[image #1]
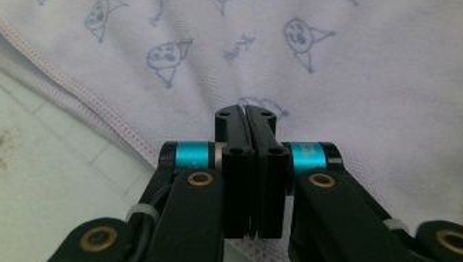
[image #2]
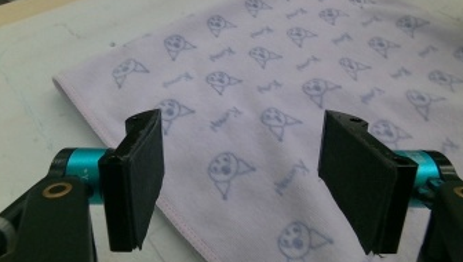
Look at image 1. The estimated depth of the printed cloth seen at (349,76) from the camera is 14cm.
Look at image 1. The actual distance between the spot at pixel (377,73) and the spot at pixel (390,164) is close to 5cm.
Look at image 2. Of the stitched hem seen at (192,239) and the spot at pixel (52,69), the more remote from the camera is the spot at pixel (52,69).
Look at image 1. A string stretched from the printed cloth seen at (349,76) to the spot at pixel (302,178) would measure 9cm.
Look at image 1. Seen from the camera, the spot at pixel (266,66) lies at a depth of 15cm.
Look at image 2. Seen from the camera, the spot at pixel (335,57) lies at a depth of 29cm.
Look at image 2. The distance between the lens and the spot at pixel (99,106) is 23cm.
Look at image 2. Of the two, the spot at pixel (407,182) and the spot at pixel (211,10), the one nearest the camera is the spot at pixel (407,182).
